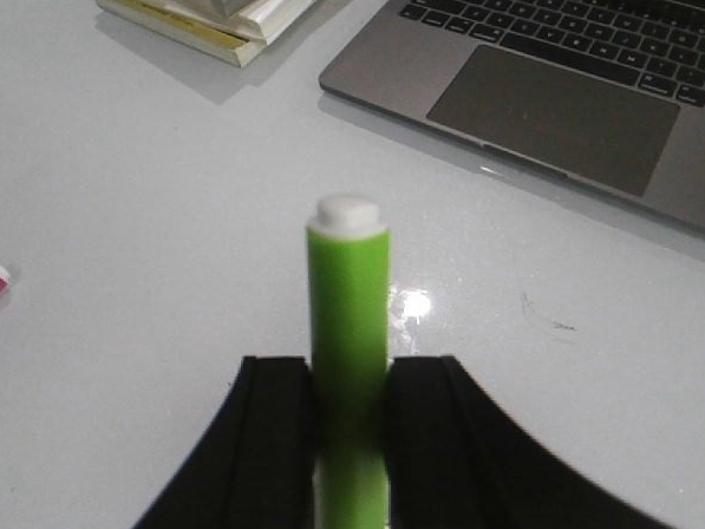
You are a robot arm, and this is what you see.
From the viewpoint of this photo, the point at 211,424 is 9.1 centimeters away.
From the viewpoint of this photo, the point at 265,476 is 8.1 centimeters away.
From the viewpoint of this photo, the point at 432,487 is 8.1 centimeters away.
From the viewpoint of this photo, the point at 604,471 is 26.3 centimeters away.
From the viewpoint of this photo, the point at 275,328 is 30.6 centimeters away.
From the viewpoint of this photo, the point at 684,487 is 25.8 centimeters away.
